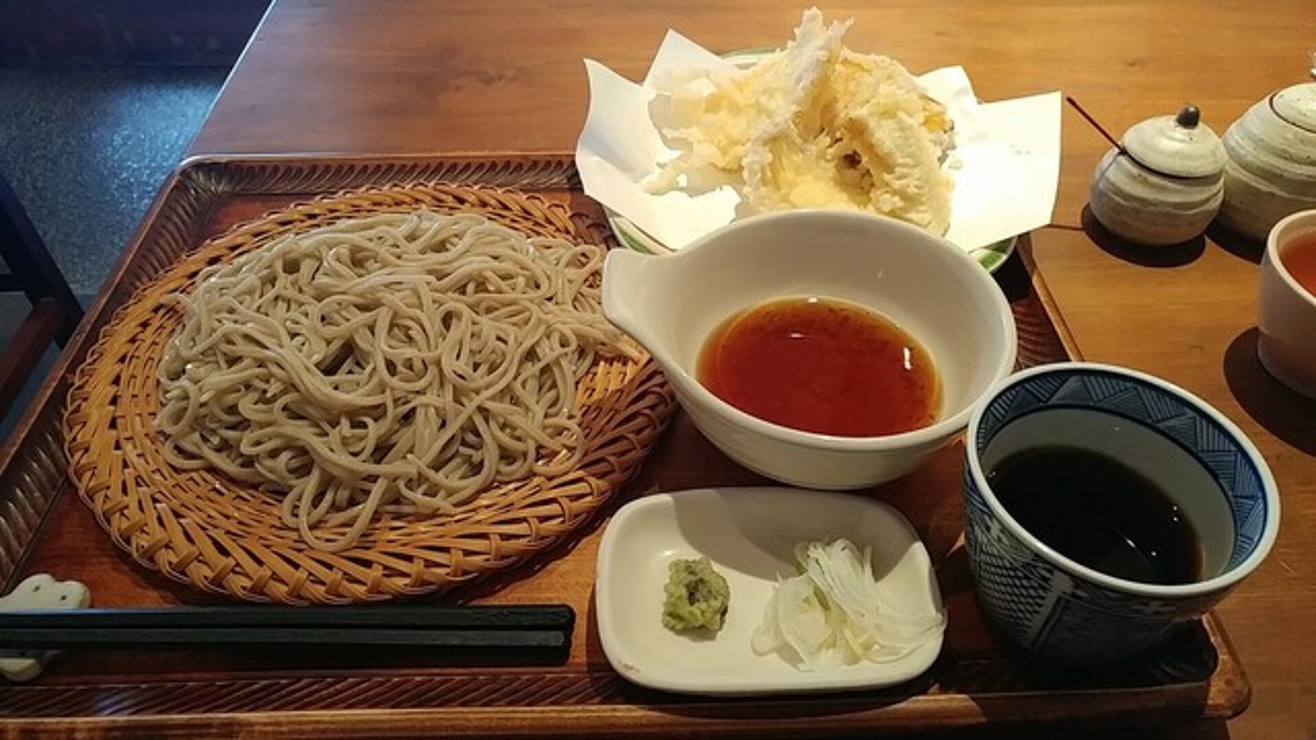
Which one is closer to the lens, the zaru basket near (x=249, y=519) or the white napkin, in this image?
The zaru basket.
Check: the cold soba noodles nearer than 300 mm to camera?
Nope.
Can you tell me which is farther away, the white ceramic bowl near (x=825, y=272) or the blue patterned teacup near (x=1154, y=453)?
The white ceramic bowl.
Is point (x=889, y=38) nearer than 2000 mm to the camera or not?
Yep.
